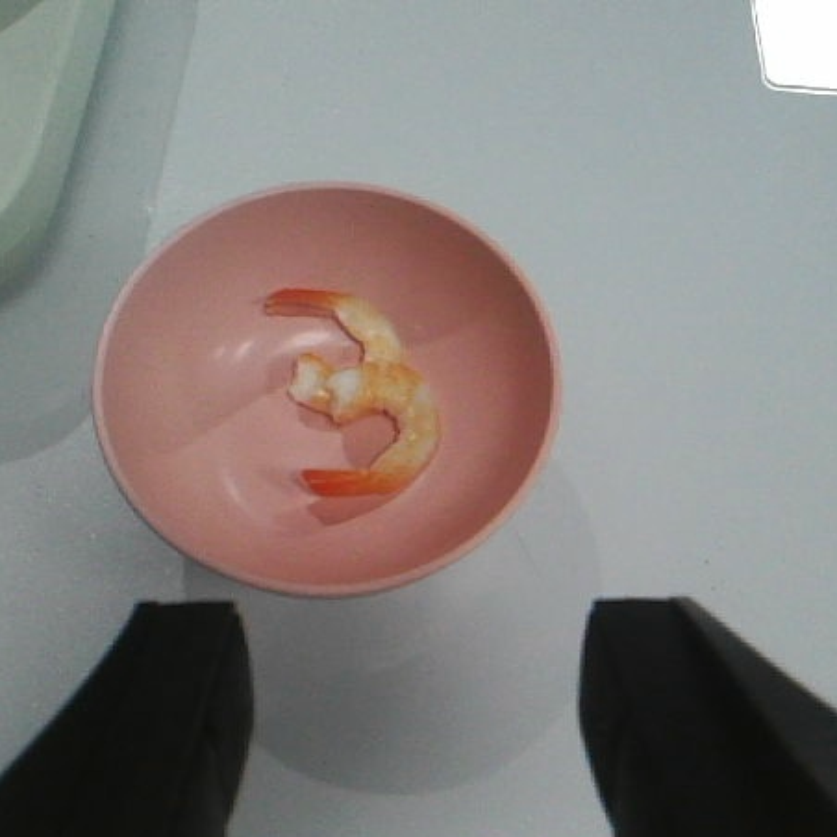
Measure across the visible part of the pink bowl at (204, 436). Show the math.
Actual size ≈ 13.5 cm
Edges: (95, 389), (558, 389)
Size in pixels = 558 − 95 = 463 px
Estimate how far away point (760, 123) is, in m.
0.399
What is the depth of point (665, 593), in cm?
30.5
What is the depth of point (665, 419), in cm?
33.3
